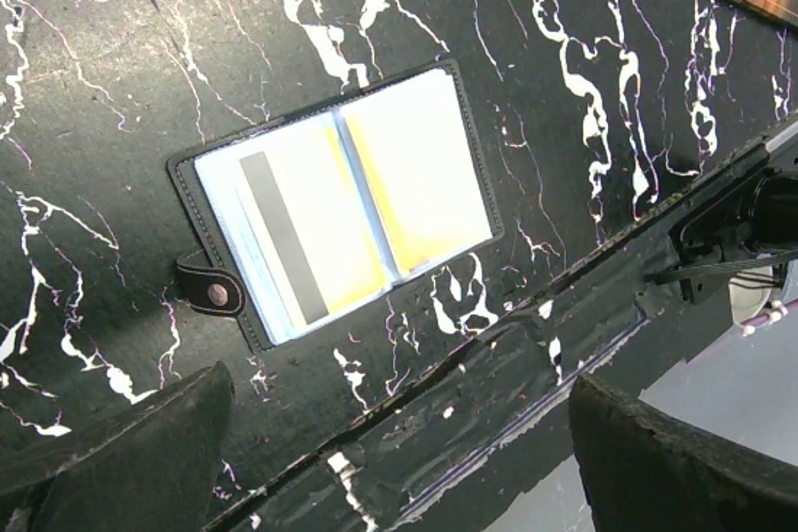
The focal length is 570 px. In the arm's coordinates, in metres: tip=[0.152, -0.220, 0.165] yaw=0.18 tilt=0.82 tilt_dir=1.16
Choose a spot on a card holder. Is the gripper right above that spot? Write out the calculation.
Card holder: pixel (325, 206)
Spot straight below the gripper: (250, 288)
Gap right in the picture ≈ 0.039 m
Gap up in the picture ≈ 0.037 m
Picture right, in the arm's axes = (cos(yaw), sin(yaw)) = (cos(0.18), sin(0.18)) = (0.984, 0.179)
Picture up, in the arm's axes = (-sin(yaw), cos(yaw)) = (-0.179, 0.984)
Move = gap right * picture right + gap up * picture up = 0.039 * (0.984, 0.179) + 0.037 * (-0.179, 0.984) = (0.032, 0.043) m
Goal = tip + move = (0.152, -0.220) + (0.032, 0.043) = (0.184, -0.177) m
Length of the move = sqrt(0.032^2 + 0.043^2) = 0.054 m
Lined up (within 0.02 m)? 0.054 >= 0.02, so no
